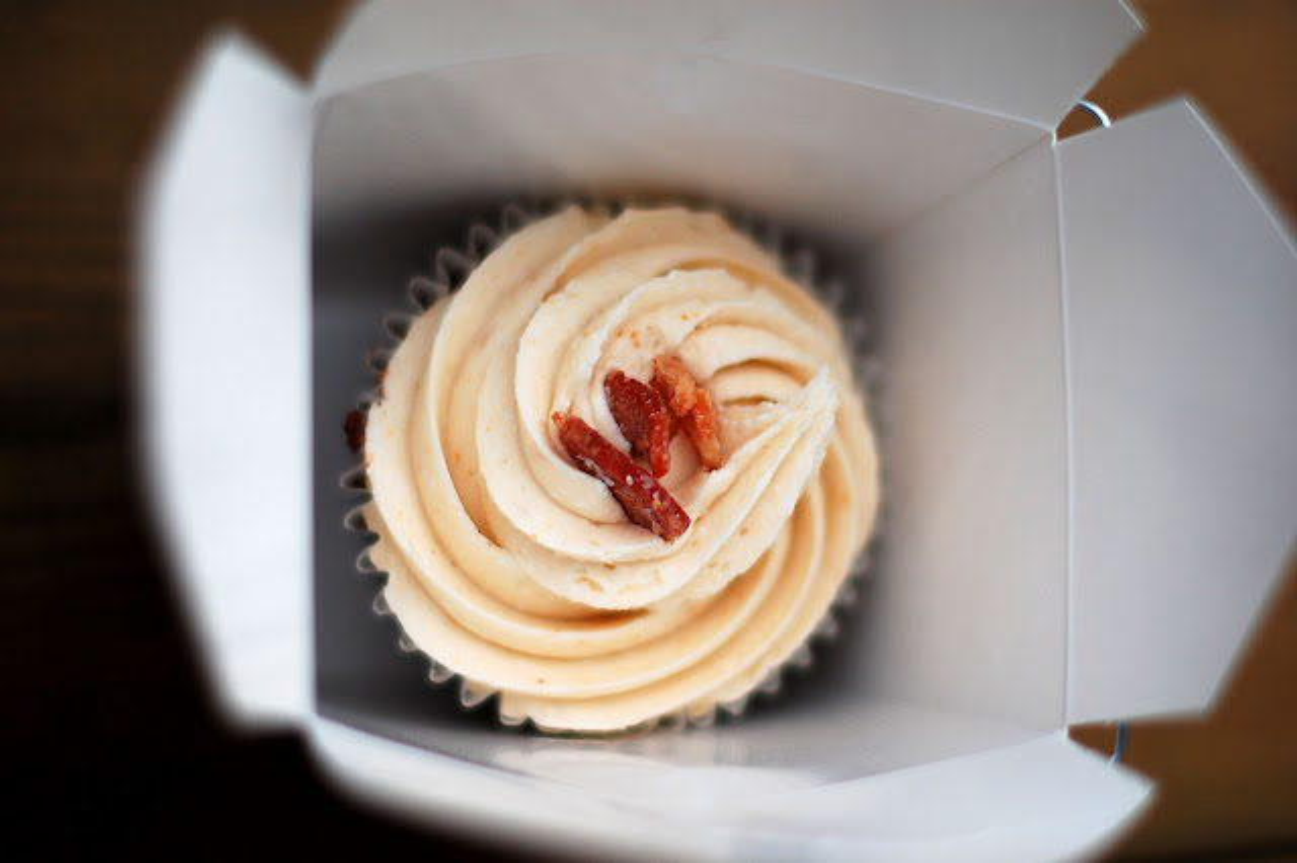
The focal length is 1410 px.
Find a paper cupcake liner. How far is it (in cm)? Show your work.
Location: (454, 278)
Opposite edges: (410, 294), (852, 606)
Size in the image = √((852 - 410)² + (606 - 294)²) = 541 px
Real size ≈ 7.8 cm
Distance from the camera = focal length × real size / size in the image = 1410 × 7.8 / 541 = 20.3 cm
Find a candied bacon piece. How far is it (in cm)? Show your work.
Location: (623, 479)
Opposite edges: (554, 414), (683, 533)
Size in the image = √((683 - 554)² + (533 - 414)²) = 176 px
Real size ≈ 2.2 cm
Distance from the camera = focal length × real size / size in the image = 1410 × 2.2 / 176 = 17.6 cm
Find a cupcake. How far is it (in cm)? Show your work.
Location: (617, 471)
Opposite edges: (499, 710), (742, 236)
Size in the image = √((742 - 499)² + (710 - 236)²) = 533 px
Real size ≈ 7.0 cm
Distance from the camera = focal length × real size / size in the image = 1410 × 7.0 / 533 = 18.5 cm
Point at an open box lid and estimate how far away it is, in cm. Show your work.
Location: (234, 375)
Opposite edges: (221, 41), (246, 722)
Size in the image = √((246 - 221)² + (722 - 41)²) = 681 px
Real size ≈ 6.7 cm
Distance from the camera = focal length × real size / size in the image = 1410 × 6.7 / 681 = 13.9 cm
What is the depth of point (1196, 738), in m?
0.222
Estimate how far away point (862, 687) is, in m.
0.203
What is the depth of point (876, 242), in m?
0.205
